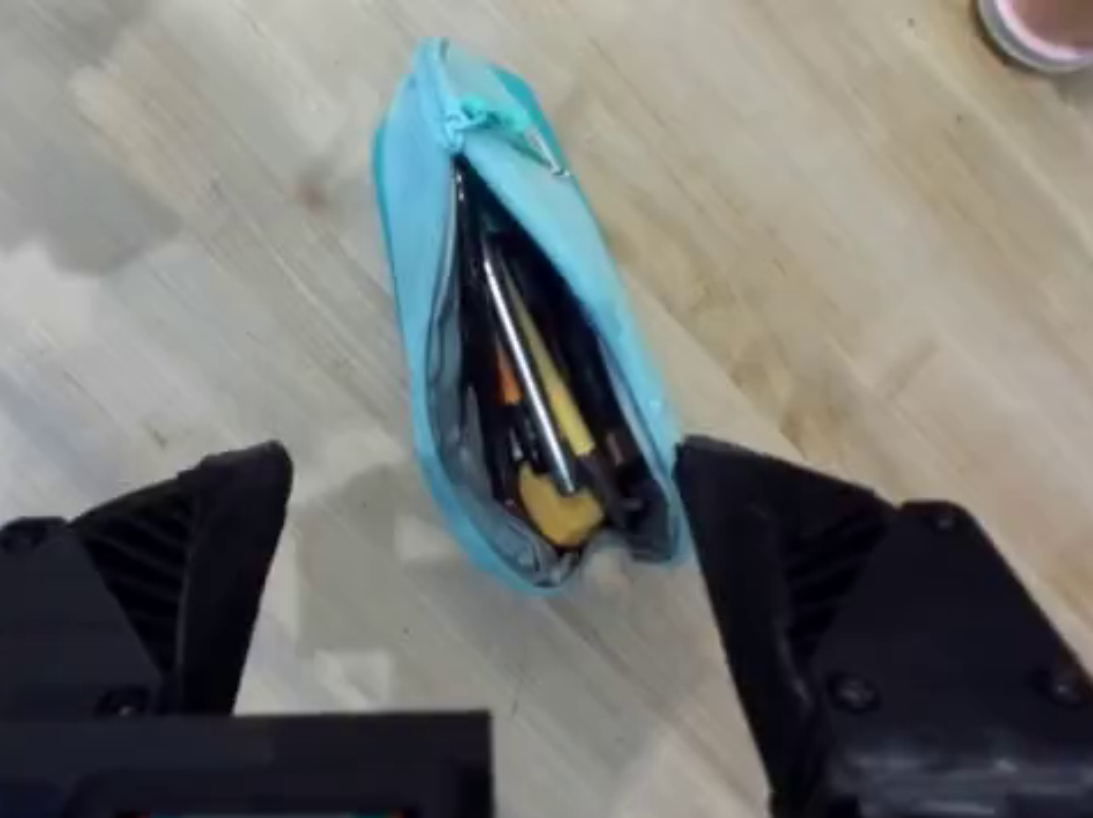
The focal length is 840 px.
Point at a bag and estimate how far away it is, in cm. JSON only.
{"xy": [464, 118], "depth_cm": 29.5}
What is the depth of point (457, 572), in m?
0.389
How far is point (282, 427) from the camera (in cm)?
38.4
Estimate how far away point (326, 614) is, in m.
0.383
